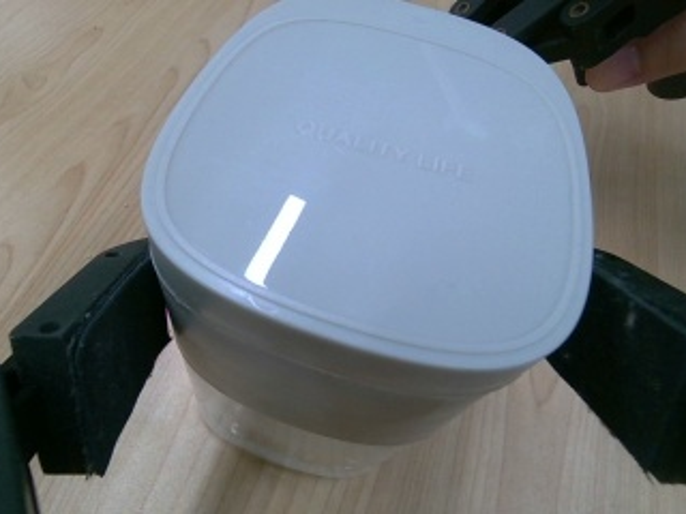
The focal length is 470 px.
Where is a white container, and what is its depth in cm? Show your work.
Pixel: (374, 215)
Edge pixels: (159, 280), (585, 164)
Size in pixels = √((585 − 159)² + (280 − 164)²) = 442 px
Actual size ≈ 7.4 cm
Depth = focal length × actual size ÷ size in pixels = 470 × 7.4 ÷ 442 = 7.9 cm
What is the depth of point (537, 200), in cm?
7.5
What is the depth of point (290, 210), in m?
0.07
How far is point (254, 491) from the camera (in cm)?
15.3
